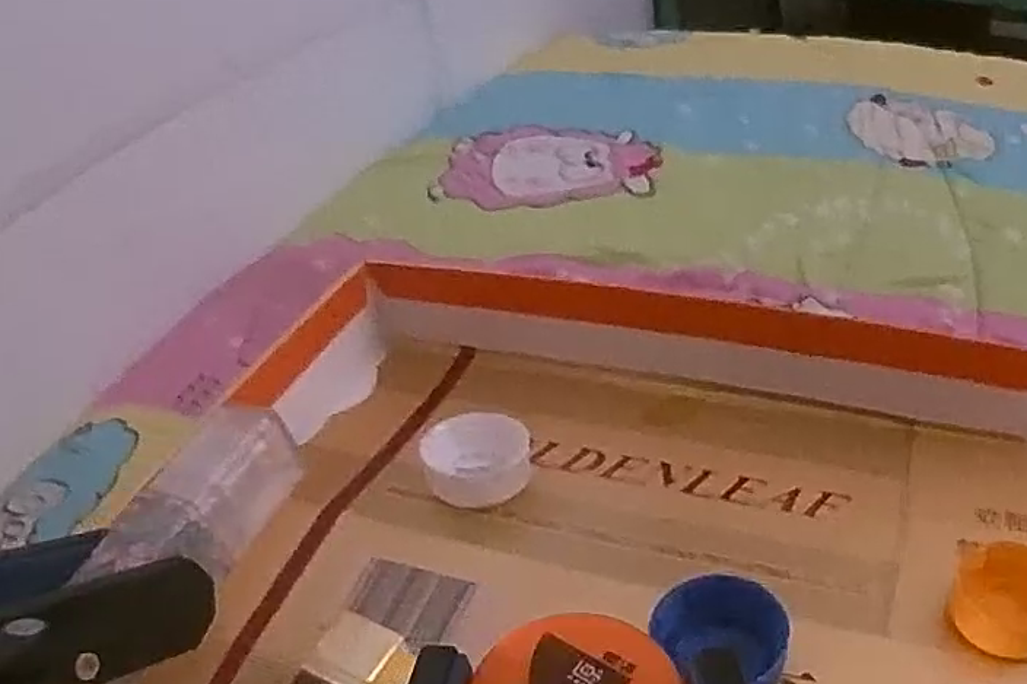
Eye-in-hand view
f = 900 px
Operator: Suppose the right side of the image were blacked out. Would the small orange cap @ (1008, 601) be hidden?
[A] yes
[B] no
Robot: A
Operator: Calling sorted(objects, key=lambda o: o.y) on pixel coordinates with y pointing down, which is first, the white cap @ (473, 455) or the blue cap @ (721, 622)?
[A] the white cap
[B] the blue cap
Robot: A
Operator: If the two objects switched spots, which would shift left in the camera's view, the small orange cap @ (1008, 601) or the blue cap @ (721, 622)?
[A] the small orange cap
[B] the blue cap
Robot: A
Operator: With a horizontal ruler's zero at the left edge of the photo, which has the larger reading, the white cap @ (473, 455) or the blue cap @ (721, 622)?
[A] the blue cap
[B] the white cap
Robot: A
